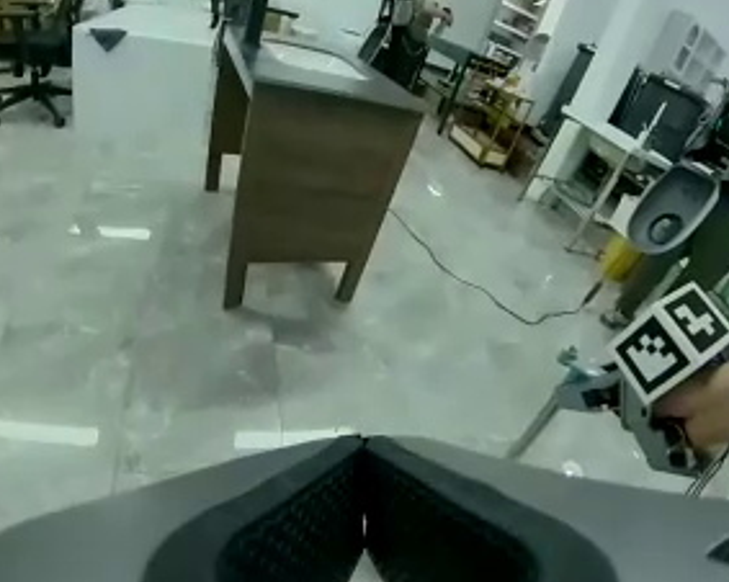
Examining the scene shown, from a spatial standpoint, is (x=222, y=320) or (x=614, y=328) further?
(x=614, y=328)

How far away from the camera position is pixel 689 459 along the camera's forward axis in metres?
0.284

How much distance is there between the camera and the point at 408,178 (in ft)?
8.087

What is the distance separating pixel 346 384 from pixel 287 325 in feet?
0.907

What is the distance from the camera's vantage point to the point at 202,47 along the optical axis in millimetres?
1633

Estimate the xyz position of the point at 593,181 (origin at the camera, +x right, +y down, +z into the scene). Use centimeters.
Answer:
(184.4, -84.7, 279.3)

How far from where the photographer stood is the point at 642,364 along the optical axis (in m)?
0.299

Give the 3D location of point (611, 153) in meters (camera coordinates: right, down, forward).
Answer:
(1.686, -0.904, 2.292)

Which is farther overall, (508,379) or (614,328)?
(614,328)

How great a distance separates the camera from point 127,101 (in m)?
1.680

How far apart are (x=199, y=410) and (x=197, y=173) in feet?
4.127

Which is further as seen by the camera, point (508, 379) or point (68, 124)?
point (68, 124)

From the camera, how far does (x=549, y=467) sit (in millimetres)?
1128

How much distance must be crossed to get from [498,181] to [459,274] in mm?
1615

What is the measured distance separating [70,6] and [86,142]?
75.0 centimetres

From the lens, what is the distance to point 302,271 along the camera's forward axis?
146.8 centimetres

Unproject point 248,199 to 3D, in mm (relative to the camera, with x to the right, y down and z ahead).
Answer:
(-301, -235, 966)

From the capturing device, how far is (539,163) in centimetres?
278.7

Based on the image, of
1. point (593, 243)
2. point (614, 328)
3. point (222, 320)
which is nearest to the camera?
point (222, 320)

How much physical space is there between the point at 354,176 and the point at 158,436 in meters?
0.838

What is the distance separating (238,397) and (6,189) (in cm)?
137.1

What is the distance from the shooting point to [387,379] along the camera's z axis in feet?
3.992

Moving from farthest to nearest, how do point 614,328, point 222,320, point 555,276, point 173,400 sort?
1. point 555,276
2. point 614,328
3. point 222,320
4. point 173,400
